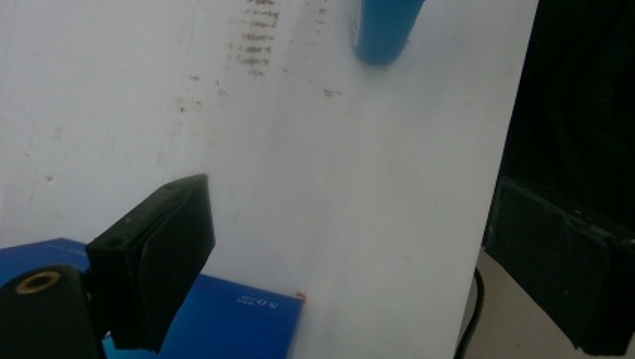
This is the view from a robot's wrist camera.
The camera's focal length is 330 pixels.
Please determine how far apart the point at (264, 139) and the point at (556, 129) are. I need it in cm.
34.9 centimeters

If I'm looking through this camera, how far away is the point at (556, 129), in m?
0.388 meters

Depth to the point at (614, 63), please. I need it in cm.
36.3 centimeters

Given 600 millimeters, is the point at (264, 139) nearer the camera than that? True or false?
true

